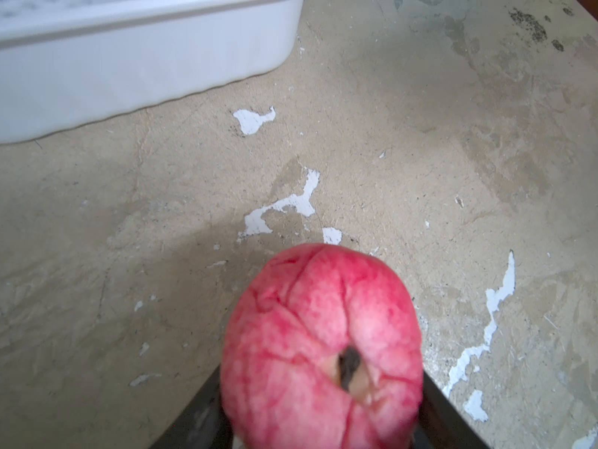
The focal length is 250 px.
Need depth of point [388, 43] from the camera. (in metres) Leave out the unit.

0.236

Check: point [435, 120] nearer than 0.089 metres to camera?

No.

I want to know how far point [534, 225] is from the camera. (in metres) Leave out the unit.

0.194

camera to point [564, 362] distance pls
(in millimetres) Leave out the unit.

161

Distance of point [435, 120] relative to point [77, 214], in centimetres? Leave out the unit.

26.4

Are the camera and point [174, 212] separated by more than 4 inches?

Yes.

